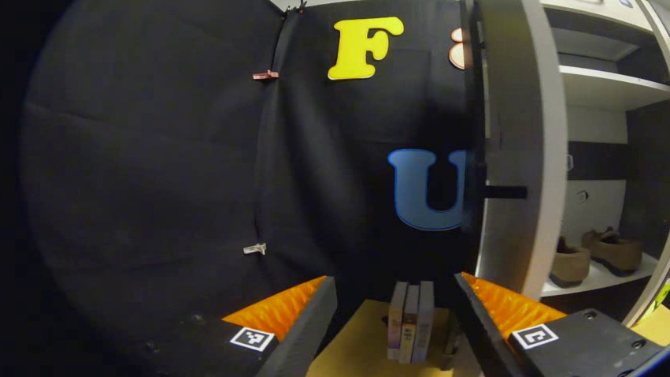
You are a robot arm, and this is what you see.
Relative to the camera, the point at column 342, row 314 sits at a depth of 103.6 cm.
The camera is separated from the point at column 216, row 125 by 70.0 cm.
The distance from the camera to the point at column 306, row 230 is 98.8 cm.
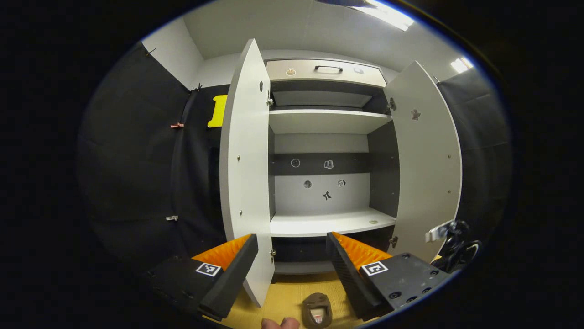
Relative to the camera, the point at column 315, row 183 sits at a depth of 71.6 cm.
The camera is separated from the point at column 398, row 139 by 41.6 cm.
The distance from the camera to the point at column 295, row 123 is 58.4 cm.
